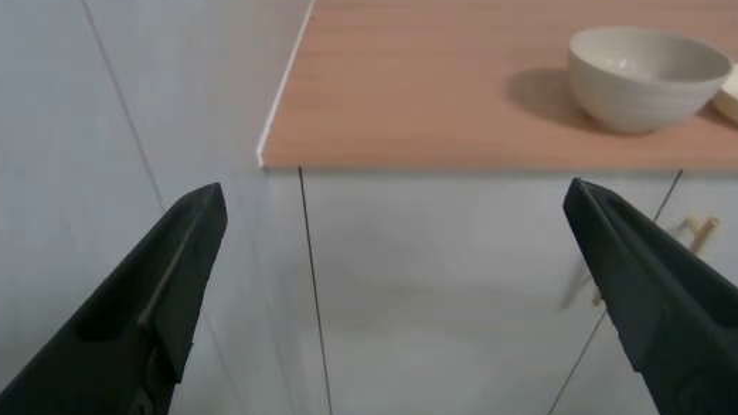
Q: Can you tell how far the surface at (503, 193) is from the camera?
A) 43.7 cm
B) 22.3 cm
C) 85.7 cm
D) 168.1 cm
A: A) 43.7 cm
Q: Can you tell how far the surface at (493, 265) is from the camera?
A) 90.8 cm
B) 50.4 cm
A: B) 50.4 cm
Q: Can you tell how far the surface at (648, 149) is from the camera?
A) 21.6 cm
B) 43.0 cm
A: B) 43.0 cm
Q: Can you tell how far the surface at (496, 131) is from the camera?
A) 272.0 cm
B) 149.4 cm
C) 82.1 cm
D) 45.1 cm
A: D) 45.1 cm
